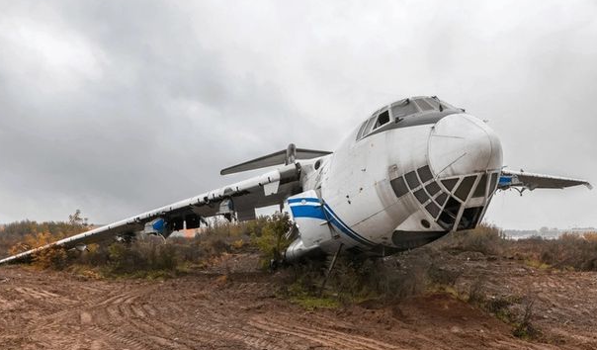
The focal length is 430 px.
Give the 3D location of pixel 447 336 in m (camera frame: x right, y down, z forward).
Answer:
(2.29, 2.49, 6.53)

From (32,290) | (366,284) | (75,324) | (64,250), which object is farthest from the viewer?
(64,250)

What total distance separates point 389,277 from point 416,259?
6.30 metres

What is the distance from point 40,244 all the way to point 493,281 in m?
19.1

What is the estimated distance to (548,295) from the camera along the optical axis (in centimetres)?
1056

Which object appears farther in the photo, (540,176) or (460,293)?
(540,176)

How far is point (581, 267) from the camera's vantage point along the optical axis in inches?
624

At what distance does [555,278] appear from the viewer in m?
13.4

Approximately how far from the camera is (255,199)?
15783 mm

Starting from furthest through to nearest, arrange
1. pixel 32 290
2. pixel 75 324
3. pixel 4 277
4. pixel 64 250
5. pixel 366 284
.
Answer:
pixel 64 250 > pixel 4 277 > pixel 32 290 > pixel 366 284 > pixel 75 324

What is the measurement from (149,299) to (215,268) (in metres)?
8.21

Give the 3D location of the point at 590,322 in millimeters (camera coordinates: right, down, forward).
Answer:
(5503, 2784, 7940)

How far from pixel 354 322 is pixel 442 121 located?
379 cm

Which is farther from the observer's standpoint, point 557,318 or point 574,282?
point 574,282

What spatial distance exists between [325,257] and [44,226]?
33002 mm

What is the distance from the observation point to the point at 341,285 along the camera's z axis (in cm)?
994

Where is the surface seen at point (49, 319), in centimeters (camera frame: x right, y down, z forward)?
(-497, 290, 860)

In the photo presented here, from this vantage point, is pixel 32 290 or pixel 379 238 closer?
pixel 379 238

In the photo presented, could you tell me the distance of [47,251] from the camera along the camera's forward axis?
18.8 meters

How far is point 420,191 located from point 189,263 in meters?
15.6

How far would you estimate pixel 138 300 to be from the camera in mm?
10846

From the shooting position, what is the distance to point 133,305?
10.1m

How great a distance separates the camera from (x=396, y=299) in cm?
874
